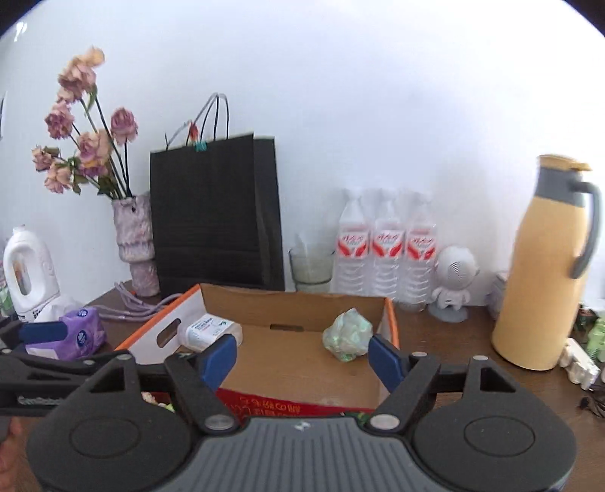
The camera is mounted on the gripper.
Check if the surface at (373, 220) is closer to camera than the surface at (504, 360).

no

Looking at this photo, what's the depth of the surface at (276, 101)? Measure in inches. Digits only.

18.7

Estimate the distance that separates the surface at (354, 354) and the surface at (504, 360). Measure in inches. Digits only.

9.6

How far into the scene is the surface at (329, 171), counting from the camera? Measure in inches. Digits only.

19.7

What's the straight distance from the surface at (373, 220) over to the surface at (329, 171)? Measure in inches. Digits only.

4.9

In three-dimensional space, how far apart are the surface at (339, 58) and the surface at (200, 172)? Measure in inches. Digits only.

13.4

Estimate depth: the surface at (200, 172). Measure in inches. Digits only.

17.9

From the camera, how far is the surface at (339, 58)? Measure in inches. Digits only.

16.4

